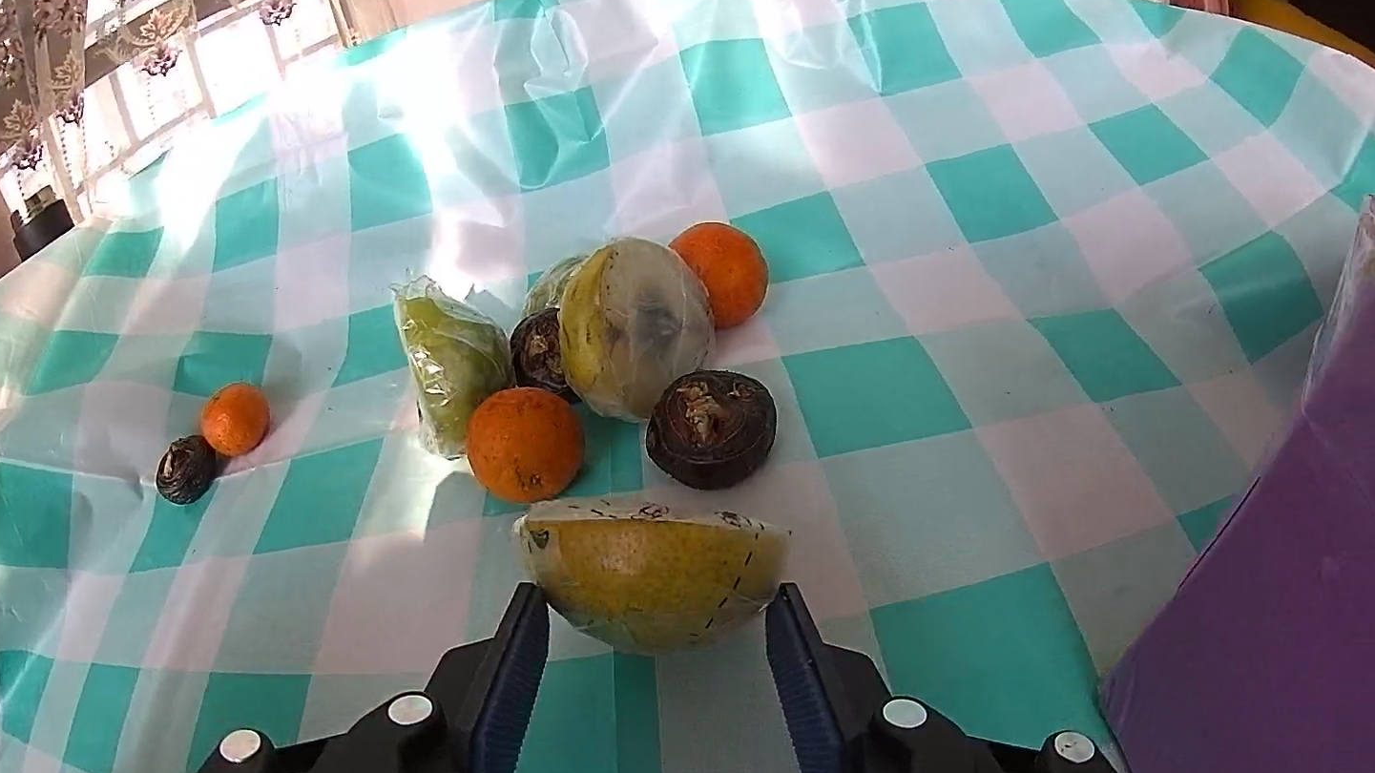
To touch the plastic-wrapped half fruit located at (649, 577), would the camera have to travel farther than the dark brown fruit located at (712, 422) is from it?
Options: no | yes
no
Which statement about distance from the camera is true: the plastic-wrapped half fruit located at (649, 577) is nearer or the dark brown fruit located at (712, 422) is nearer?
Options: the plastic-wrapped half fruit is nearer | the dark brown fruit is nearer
the plastic-wrapped half fruit is nearer
